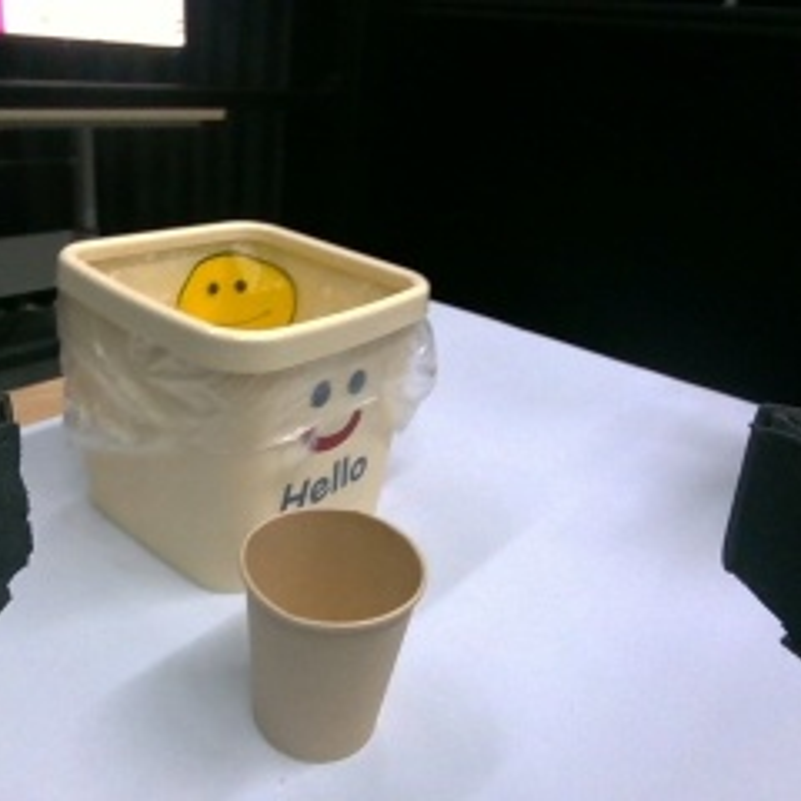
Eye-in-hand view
Prompt: check: width of the cup at (328, 562) < 30 mm?
1) No
2) Yes
Response: 1

Prompt: Can u tell how long the cup at (328, 562) is
1) 100 mm
2) 67 mm
Response: 1

